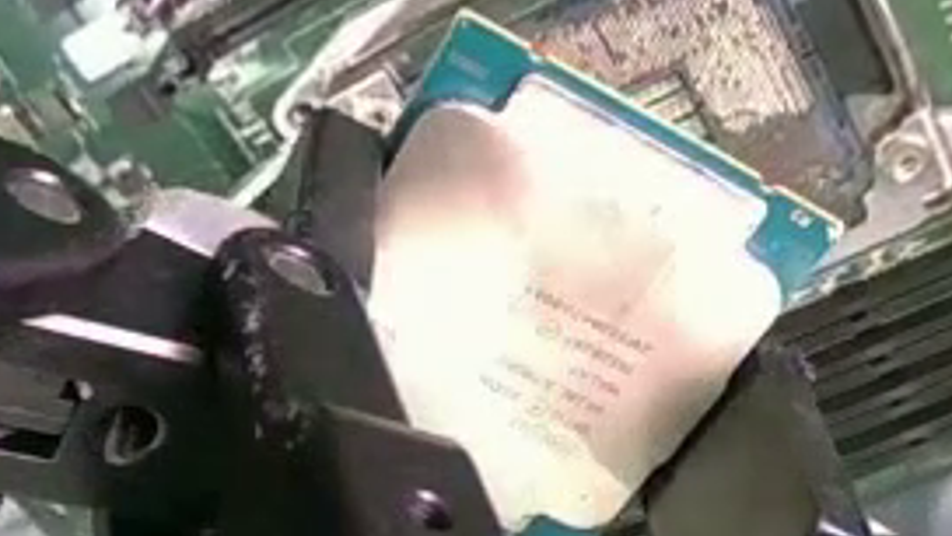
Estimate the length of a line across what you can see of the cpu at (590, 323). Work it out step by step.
Physical size ≈ 4.2 cm
Endpoints: (383, 191), (713, 402)
Size in pixels = sqrt((713 - 383)^2 + (402 - 191)^2) = 392 px
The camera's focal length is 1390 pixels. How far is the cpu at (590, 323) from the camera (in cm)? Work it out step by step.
Distance from the camera = focal length * physical size / size in pixels = 1390 * 4.2 / 392 = 14.9 cm
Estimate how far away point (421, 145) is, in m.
0.13
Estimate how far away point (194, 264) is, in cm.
11.7
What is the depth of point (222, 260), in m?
0.11
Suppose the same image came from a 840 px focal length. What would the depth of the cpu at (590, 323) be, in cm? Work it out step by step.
Distance from the camera = focal length * physical size / size in pixels = 840 * 4.2 / 392 = 9.0 cm
